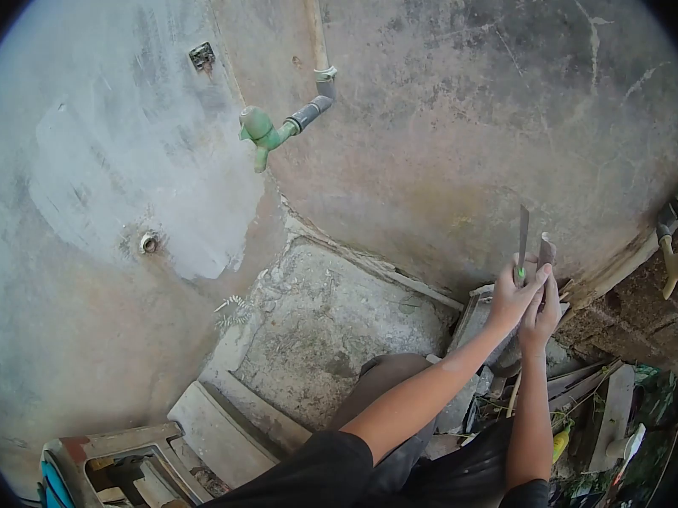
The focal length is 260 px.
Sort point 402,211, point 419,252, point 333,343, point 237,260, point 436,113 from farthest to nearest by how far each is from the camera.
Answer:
point 333,343 > point 237,260 > point 419,252 > point 402,211 > point 436,113

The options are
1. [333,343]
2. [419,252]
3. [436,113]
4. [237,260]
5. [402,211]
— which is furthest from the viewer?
[333,343]

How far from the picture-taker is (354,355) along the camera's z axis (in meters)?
0.80

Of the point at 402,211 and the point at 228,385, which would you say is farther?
the point at 228,385

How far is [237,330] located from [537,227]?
0.92 m

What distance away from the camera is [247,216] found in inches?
28.33

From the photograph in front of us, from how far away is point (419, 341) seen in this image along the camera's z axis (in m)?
0.80

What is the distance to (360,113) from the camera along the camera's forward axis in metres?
0.42

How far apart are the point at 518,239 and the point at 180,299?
0.82 m

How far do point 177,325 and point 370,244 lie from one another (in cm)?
61.7

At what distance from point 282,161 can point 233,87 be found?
250 mm

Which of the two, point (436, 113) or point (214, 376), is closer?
point (436, 113)

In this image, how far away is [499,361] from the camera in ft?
2.20

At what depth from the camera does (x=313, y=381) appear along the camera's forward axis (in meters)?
0.78

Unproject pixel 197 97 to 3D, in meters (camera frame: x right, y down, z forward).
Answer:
(-0.297, -0.332, 0.414)

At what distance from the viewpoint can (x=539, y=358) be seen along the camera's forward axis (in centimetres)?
30.3

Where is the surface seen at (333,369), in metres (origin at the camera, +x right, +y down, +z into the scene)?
(-0.018, 0.375, 0.791)

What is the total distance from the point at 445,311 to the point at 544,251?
0.59 m

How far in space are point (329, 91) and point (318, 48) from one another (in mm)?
86

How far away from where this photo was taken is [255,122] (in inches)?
11.30

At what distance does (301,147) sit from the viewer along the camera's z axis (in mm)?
589

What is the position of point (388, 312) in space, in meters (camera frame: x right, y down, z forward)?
(0.167, 0.199, 0.858)

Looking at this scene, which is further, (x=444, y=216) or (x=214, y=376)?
(x=214, y=376)
